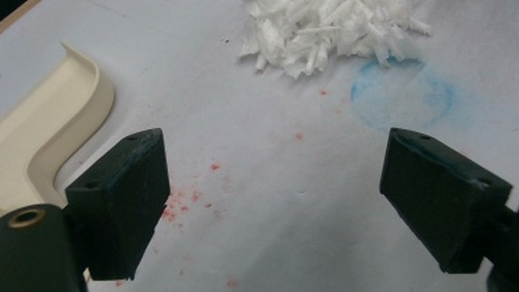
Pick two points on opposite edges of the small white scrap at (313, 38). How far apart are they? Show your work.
Physical size ≈ 10.0 cm
Endpoints: (243, 38), (411, 38)
Size in pixels = 411 − 243 = 168 px
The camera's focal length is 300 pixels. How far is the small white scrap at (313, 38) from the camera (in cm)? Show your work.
Distance from the camera = focal length × physical size ÷ size in pixels = 300 × 10.0 ÷ 168 = 17.9 cm
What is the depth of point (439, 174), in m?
0.075
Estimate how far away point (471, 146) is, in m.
0.125
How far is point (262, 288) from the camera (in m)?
0.121
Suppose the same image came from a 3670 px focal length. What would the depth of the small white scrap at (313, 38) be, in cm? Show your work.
Distance from the camera = focal length × physical size ÷ size in pixels = 3670 × 10.0 ÷ 168 = 218.5 cm
